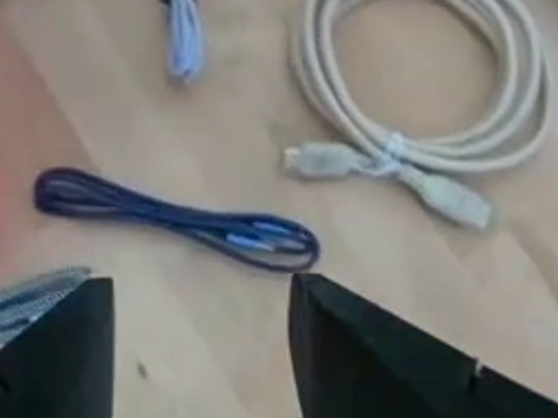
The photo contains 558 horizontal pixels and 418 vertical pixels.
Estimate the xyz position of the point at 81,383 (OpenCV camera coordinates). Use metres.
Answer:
(-0.020, 0.018, 0.071)

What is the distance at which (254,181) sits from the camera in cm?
40.3

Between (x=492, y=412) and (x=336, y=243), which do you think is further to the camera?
(x=336, y=243)

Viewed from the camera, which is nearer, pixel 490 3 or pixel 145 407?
pixel 145 407

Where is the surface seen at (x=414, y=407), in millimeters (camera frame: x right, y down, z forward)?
(12, 19, 72)

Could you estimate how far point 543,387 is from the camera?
1.310ft

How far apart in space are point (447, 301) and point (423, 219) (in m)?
0.045

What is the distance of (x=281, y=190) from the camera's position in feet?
1.327

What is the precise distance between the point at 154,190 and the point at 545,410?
333 millimetres

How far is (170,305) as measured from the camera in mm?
374

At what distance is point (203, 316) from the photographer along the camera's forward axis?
37.5 cm

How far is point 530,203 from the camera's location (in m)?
0.429

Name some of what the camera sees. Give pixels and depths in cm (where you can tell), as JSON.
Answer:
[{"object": "beige coil", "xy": [419, 65], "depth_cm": 44.3}, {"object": "dark blue cable", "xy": [181, 227]}]

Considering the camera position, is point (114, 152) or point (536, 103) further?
point (536, 103)

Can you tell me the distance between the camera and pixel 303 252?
383mm

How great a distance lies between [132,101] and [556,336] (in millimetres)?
256

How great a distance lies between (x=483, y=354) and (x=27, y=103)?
278 millimetres

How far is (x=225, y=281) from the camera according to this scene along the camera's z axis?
38.3 cm
